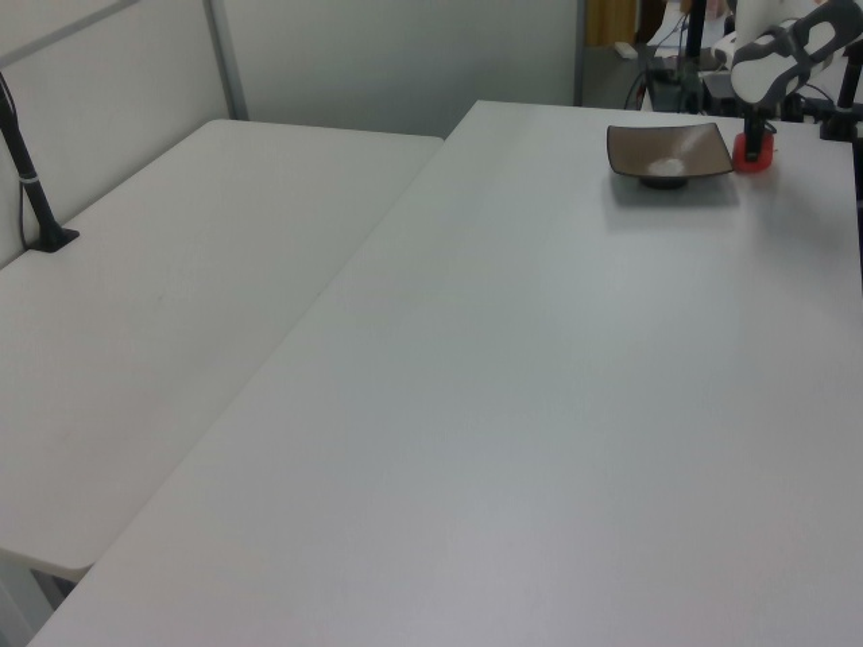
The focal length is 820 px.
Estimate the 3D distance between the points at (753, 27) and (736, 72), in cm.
9.9
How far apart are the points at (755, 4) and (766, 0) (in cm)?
1.7
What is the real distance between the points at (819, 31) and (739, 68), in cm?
15.2
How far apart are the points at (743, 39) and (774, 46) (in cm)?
15.8
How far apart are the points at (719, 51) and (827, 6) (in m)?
0.341
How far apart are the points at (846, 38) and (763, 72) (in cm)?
14.1
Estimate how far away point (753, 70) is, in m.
1.215
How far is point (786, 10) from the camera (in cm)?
123.6
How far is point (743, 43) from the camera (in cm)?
132.3
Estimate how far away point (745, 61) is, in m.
1.226
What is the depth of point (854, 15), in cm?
104.7
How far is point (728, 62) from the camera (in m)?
1.394
